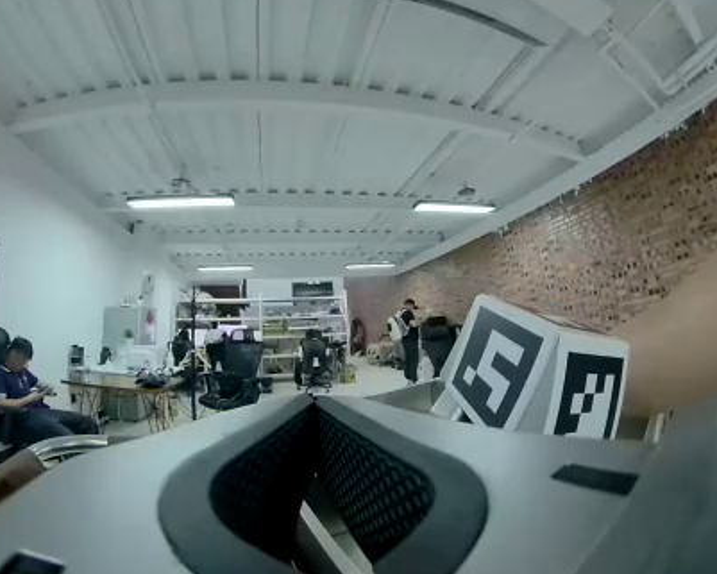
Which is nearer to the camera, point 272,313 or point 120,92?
point 120,92

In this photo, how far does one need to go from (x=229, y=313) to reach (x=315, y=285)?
159.5 cm

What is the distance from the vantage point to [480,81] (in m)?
1.82

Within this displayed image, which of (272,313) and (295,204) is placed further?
(272,313)

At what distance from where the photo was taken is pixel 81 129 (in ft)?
4.68

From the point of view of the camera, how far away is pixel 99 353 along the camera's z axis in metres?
2.50

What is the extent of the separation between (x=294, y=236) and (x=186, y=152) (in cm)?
230.4

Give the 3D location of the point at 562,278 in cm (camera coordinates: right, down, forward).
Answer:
(295.9, -7.2, 353.4)

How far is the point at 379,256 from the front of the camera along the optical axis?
496.6 centimetres

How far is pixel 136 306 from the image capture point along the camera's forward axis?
287.9 cm

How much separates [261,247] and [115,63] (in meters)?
3.52

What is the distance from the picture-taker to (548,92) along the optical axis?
6.217 feet

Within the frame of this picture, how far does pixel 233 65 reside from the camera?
4.523ft

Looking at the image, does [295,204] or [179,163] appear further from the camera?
[295,204]

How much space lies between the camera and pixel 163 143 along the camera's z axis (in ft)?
6.21

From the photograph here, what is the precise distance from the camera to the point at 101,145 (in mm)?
1711

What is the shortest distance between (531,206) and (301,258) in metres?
3.87

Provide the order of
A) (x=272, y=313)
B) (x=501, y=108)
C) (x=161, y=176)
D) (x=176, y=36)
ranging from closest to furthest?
(x=176, y=36)
(x=501, y=108)
(x=161, y=176)
(x=272, y=313)

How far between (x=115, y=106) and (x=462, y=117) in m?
2.87

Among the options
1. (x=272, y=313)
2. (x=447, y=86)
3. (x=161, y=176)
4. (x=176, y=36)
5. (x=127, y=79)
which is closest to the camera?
(x=176, y=36)

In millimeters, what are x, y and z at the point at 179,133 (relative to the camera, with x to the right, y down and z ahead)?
(-1627, -1416, 1914)

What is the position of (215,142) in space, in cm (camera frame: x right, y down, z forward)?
(-136.5, -140.4, 215.7)

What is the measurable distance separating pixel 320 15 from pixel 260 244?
11.699 ft
